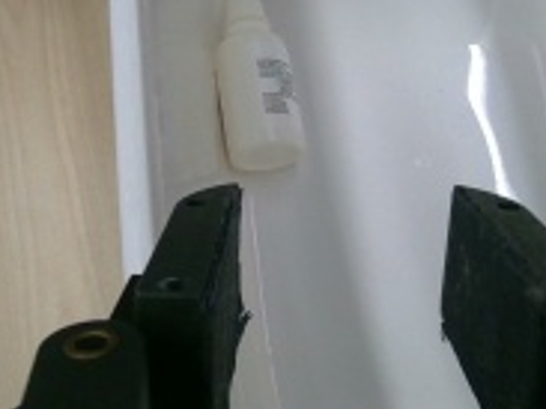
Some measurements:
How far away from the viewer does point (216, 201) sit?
0.097 m.
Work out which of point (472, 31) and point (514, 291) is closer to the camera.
Point (514, 291).
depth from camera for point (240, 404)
0.255 m.
